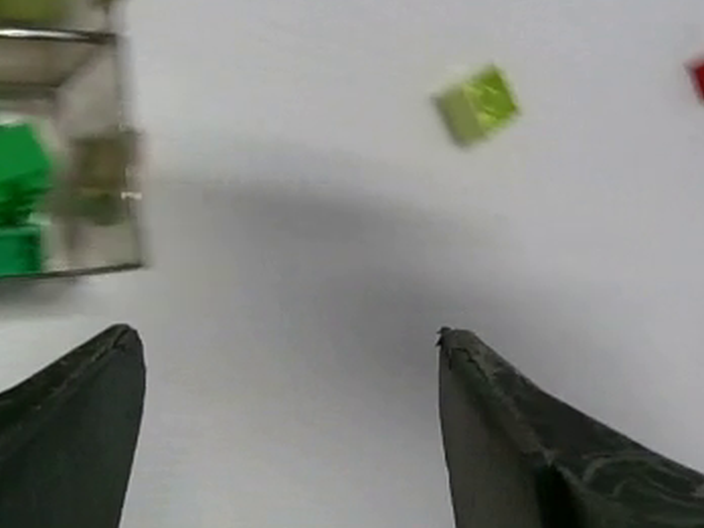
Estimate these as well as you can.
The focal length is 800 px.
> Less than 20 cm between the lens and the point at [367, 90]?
No
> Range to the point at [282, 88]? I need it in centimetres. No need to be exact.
~38 cm
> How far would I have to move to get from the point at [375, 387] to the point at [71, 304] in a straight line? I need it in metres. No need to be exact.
~0.15 m
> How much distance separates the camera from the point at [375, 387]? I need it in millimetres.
~393 mm
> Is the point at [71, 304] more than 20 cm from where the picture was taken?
Yes
